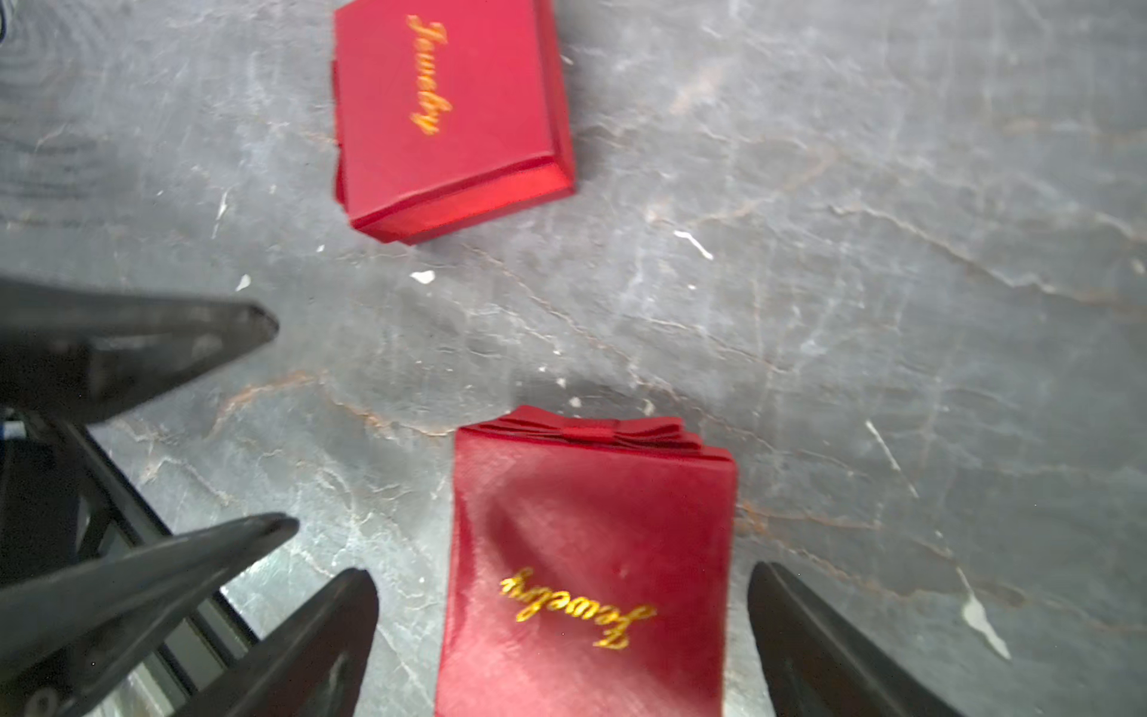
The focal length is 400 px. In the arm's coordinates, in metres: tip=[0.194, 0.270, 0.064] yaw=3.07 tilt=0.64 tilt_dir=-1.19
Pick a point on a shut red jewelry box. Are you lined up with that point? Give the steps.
Shut red jewelry box: at (589, 560)
Going straight down, the gripper lands at: (585, 557)
Offset right in the image ≈ 0.002 m
Offset up in the image ≈ 0.000 m
Image right, in the arm's axes = (cos(yaw), sin(yaw)) = (cos(3.07), sin(3.07)) = (-0.997, 0.072)
Image up, in the arm's axes = (-sin(yaw), cos(yaw)) = (-0.072, -0.997)
Move = offset right * image right + offset up * image up = 0.002 * (-0.997, 0.072) + 0.000 * (-0.072, -0.997) = (-0.002, 0.000) m
New position = tip + move = (0.194, 0.270) + (-0.002, 0.000) = (0.192, 0.270) m
Length of the move = sqrt((-0.002)^2 + 0.000^2) = 0.002 m
Lined up (within 0.02 m)? 0.002 < 0.02, so yes
